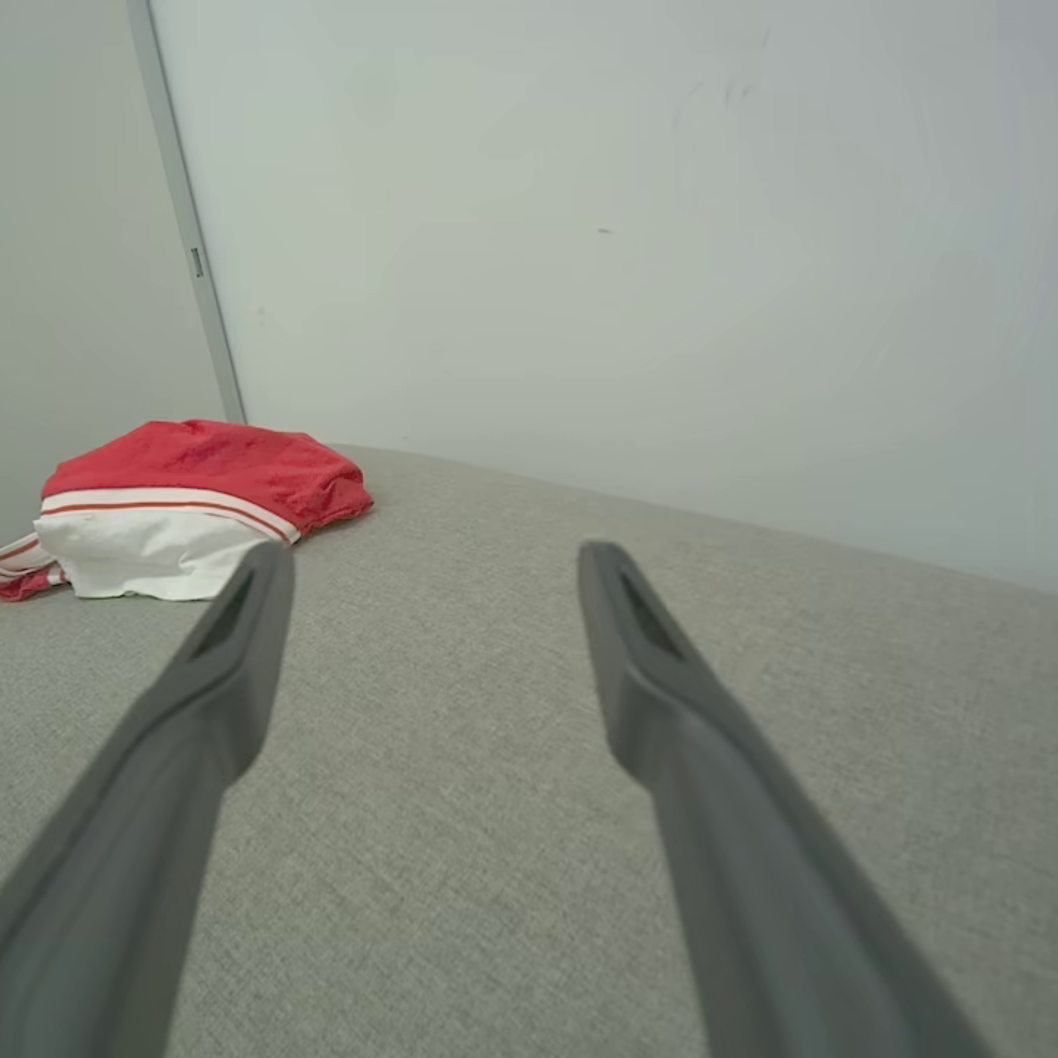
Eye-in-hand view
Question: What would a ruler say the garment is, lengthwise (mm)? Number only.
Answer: 200

